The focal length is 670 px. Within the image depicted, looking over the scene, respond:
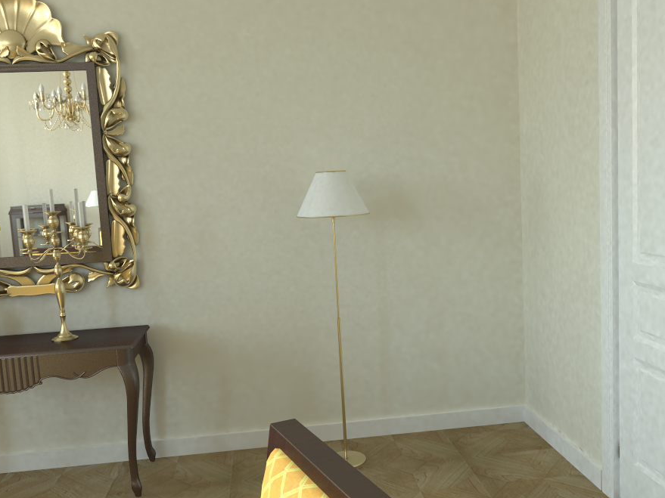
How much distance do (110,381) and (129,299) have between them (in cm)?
47

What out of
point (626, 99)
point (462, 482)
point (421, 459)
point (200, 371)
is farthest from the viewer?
point (200, 371)

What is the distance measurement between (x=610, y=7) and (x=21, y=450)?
369cm

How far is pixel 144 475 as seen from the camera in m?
3.57

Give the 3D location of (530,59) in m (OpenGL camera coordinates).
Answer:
(1.08, 1.04, -3.64)

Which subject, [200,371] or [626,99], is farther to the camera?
[200,371]

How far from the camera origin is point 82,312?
3.70 metres

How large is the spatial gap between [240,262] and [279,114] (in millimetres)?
848

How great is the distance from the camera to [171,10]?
3601mm

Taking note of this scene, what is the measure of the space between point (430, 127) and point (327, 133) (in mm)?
584

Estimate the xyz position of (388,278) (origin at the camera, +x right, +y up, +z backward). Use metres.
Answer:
(0.32, -0.17, -3.86)

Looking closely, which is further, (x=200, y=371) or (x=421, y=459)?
(x=200, y=371)

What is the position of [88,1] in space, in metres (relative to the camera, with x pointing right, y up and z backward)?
(-1.27, 1.29, -3.55)

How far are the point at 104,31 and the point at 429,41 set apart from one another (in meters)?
1.75

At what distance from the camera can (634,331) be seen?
9.12 feet

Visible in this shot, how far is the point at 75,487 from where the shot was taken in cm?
348

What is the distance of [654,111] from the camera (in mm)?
2548

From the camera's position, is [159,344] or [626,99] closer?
[626,99]

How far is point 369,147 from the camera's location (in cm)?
378

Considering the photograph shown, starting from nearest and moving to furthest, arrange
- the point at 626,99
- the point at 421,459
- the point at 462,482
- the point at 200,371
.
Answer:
the point at 626,99, the point at 462,482, the point at 421,459, the point at 200,371

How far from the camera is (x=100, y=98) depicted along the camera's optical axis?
3.57 metres

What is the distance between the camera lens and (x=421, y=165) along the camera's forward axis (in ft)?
12.5

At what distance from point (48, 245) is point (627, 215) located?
9.38 feet
